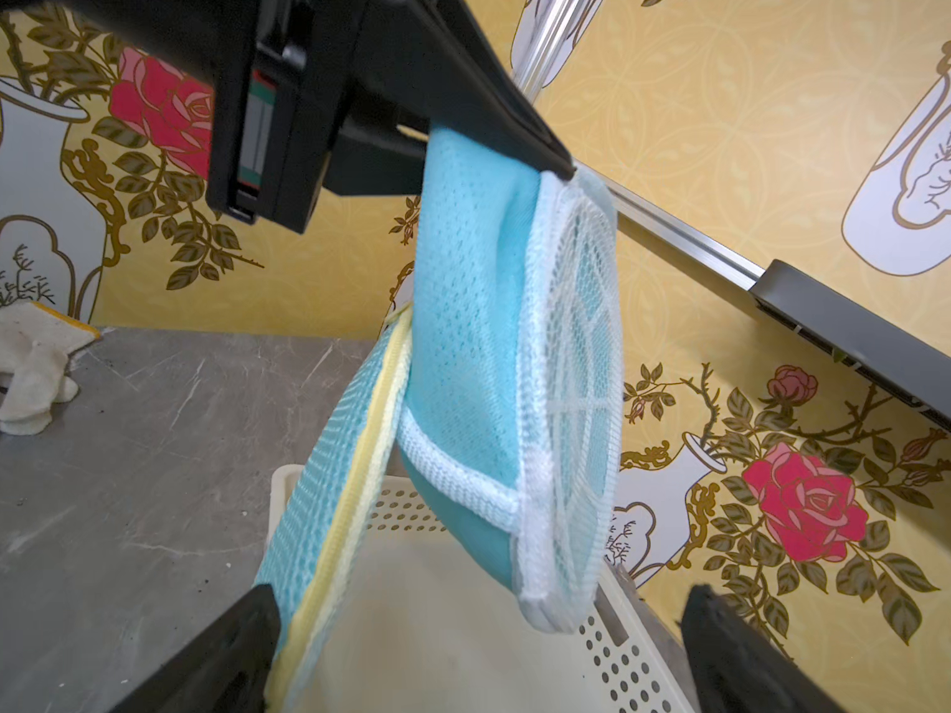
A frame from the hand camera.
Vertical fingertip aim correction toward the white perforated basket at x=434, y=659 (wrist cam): down
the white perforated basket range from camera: 38.2 cm
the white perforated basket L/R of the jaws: left
